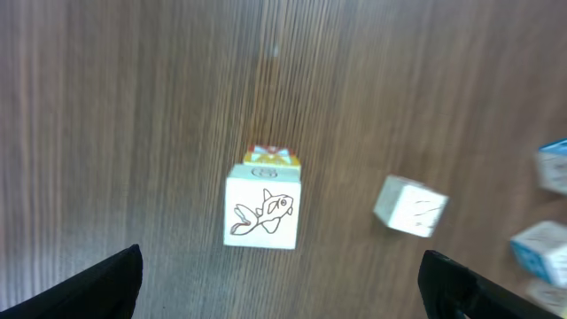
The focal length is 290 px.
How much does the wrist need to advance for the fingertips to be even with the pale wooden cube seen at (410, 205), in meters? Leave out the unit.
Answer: 0.087
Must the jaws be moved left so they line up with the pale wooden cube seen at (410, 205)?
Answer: no
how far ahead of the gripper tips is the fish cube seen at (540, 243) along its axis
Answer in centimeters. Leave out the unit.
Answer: 9.4
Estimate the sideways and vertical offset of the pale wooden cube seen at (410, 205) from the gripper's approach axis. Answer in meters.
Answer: right by 0.084, then down by 0.034
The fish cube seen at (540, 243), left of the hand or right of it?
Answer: right
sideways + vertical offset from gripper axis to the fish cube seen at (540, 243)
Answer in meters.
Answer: right by 0.191, then down by 0.072
